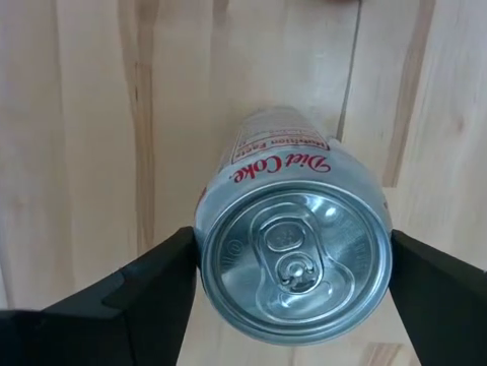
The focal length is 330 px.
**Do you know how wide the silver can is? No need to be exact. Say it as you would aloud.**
fifty-nine millimetres

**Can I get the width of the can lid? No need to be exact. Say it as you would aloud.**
fifty-three millimetres

